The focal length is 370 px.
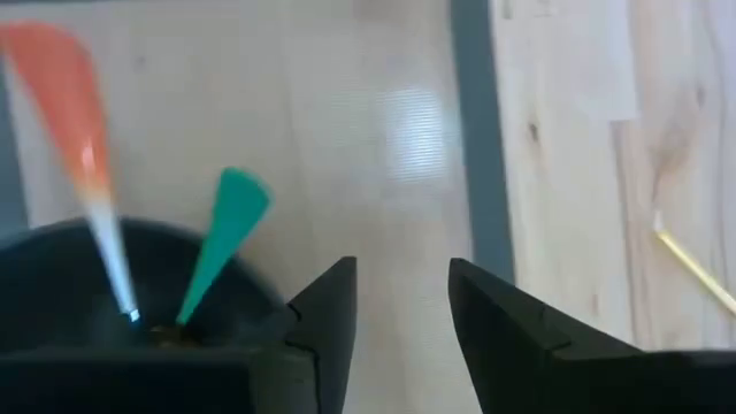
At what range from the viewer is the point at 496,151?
0.227m

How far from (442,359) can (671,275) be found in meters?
0.163

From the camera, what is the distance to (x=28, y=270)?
17.7 cm

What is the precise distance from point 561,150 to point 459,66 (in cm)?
8.3

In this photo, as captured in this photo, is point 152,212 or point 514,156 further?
point 514,156

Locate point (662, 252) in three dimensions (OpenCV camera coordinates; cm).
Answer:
(19.3, 2.9, 24.2)

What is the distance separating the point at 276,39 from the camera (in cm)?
21.1

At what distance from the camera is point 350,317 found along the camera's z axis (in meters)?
0.088

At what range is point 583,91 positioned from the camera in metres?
0.233

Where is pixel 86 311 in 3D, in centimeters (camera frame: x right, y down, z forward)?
(-15.2, 5.5, 19.8)

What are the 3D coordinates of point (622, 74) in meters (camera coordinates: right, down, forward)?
(0.162, -0.086, 0.235)

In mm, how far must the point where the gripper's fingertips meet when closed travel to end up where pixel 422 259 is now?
118

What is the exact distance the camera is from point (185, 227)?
20.9cm

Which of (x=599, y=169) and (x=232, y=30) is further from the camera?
(x=599, y=169)

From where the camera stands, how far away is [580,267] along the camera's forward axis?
0.236 meters

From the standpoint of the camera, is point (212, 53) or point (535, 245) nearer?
point (212, 53)

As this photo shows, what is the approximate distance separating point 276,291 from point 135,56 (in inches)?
5.97

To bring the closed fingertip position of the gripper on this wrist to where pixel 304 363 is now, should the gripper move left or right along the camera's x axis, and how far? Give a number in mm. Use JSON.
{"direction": "left", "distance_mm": 20}

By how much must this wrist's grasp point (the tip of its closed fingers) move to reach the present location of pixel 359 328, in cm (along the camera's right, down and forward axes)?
(-1.6, 5.3, 11.3)

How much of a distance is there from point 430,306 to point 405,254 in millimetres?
36

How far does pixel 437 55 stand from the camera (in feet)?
0.726

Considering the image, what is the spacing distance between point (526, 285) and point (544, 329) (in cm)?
18.4

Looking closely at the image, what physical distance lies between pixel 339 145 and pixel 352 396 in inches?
5.90

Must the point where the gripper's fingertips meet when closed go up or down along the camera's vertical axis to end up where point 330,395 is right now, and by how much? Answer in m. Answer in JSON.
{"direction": "down", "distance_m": 0.017}

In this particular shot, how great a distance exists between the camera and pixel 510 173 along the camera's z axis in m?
0.229
